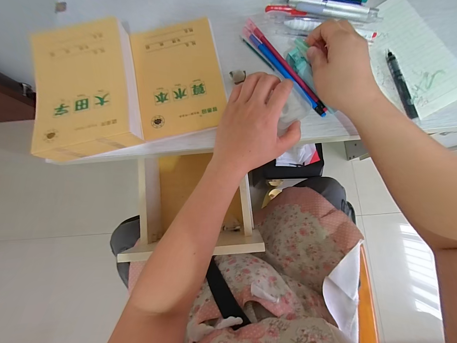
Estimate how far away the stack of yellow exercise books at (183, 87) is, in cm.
29.8
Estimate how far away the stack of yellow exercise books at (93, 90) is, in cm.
27.8
